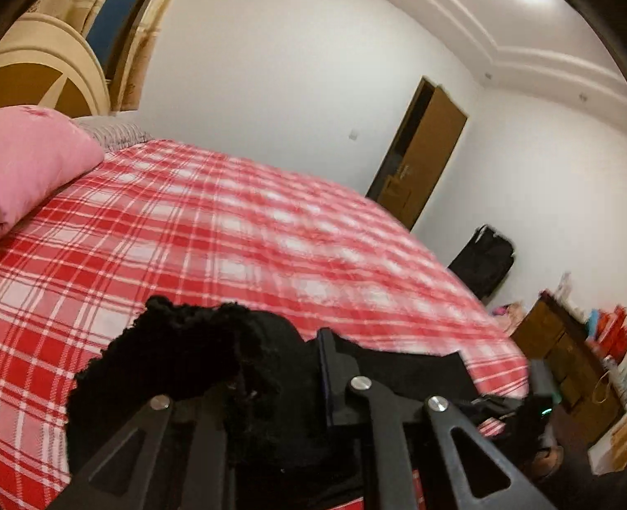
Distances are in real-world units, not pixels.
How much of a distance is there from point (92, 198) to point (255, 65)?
6.372 feet

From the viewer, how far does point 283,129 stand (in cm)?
206.6

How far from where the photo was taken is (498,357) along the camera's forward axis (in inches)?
21.94

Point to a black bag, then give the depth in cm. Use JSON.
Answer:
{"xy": [483, 258], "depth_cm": 206.6}

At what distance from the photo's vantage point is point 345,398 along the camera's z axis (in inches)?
2.86

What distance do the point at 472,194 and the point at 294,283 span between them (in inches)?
110.61

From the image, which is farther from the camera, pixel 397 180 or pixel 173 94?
pixel 397 180

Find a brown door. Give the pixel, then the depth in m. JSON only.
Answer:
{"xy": [423, 154], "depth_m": 2.433}

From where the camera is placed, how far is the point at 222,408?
0.204 feet

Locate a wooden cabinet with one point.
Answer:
[555, 340]

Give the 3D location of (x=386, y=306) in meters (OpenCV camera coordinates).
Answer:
(0.164, 0.111, 0.538)

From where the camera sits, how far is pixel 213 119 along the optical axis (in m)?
1.798

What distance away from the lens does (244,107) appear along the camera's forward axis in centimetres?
183.9

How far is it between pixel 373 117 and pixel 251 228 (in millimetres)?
2261

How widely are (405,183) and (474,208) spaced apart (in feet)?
2.780

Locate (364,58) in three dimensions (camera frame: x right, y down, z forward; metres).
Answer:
(0.520, -1.897, 1.864)

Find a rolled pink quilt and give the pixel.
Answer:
(27, 167)

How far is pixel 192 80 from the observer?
153.7 centimetres

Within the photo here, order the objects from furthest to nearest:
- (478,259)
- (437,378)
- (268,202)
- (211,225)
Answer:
1. (478,259)
2. (268,202)
3. (211,225)
4. (437,378)

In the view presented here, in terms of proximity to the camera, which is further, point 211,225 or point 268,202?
point 268,202

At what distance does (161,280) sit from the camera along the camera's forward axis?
32.1 cm
